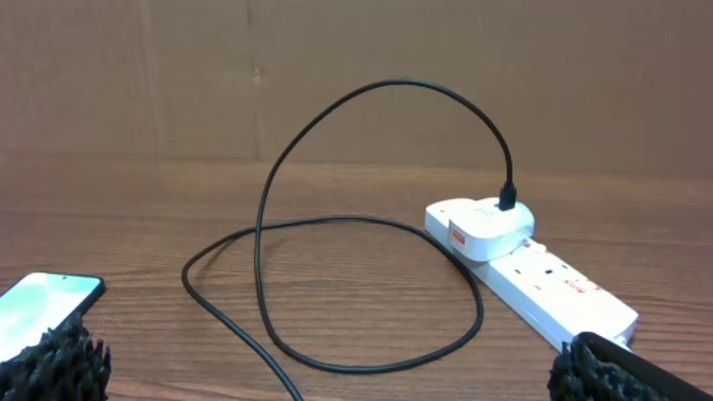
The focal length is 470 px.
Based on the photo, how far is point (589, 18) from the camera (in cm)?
52.7

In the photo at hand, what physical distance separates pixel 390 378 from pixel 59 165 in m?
0.559

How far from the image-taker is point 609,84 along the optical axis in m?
0.559

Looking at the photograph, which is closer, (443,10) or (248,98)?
(443,10)

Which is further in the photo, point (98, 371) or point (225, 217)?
point (225, 217)

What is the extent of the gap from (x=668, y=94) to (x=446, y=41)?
271 mm

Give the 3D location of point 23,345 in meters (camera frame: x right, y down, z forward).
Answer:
(-0.236, 0.103, 0.326)

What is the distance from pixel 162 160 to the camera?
637 mm

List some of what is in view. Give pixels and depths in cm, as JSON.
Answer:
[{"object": "white adapter", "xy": [485, 227], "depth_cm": 38.7}, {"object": "brown cardboard wall", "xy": [345, 26], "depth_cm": 55.0}]

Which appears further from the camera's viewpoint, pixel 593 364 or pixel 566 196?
pixel 566 196

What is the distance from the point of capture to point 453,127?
59.8 centimetres

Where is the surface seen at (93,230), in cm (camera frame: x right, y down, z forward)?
(-27.5, 3.1, 47.9)

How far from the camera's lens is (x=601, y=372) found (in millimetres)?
87

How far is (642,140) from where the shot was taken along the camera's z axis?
587 millimetres

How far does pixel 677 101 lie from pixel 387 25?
1.174ft

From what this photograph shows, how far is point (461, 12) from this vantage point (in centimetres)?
53.5

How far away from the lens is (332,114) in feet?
1.972
